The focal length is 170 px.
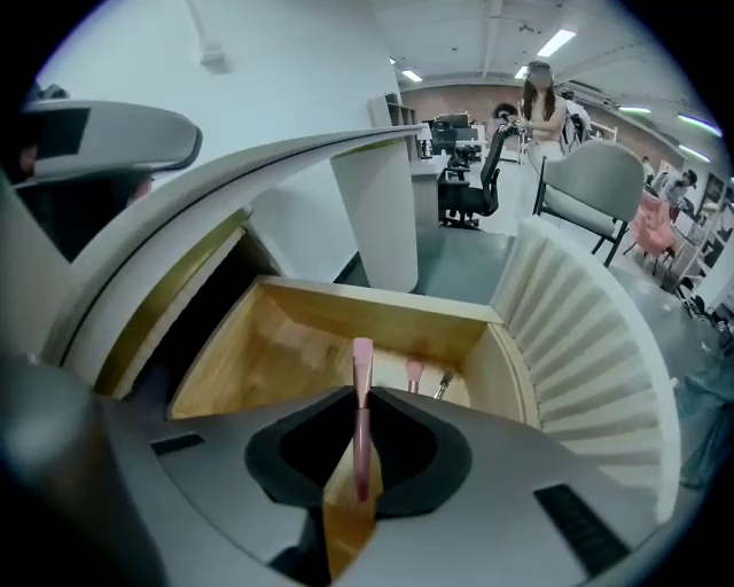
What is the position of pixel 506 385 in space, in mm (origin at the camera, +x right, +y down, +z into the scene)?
(91, 54, 86)

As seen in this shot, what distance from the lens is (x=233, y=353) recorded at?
0.181 meters

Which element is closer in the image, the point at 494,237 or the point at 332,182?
the point at 332,182

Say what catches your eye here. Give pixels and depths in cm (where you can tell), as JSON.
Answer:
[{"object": "open wooden drawer", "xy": [379, 306], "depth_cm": 14.3}, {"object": "thin pink stick", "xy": [361, 365]}]

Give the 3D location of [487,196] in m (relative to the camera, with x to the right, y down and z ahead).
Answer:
(0.975, -0.814, 1.081)

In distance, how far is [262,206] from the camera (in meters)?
0.554

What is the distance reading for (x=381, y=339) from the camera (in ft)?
0.638

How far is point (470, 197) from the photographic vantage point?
45.24 inches

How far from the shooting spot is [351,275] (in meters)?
1.169

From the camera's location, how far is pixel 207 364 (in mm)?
149

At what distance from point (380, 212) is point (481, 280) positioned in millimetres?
726

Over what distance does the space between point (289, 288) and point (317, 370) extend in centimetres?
10.9

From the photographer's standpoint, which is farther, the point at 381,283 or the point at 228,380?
the point at 381,283

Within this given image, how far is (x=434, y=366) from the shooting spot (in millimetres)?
180

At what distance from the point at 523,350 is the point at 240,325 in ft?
0.887

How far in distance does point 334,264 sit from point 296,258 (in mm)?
279

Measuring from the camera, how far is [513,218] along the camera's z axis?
1586 millimetres

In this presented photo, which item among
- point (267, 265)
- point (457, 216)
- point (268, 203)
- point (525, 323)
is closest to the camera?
point (525, 323)
